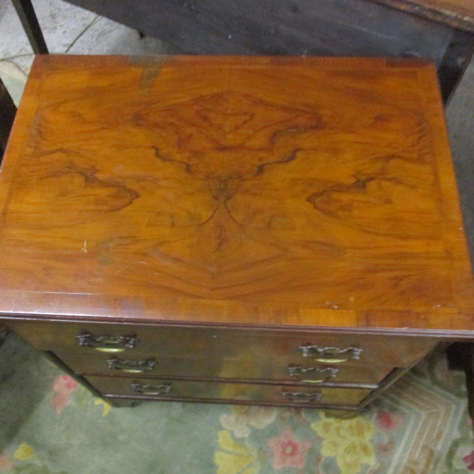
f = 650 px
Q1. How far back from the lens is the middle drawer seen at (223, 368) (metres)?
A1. I'd estimate 1.101 m.

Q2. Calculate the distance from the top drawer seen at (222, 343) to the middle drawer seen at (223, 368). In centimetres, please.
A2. Close to 14.4 cm.

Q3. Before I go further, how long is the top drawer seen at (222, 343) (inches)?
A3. Approximately 24.4 in.

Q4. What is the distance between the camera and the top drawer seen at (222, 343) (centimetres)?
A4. Somewhere near 97.2 cm.

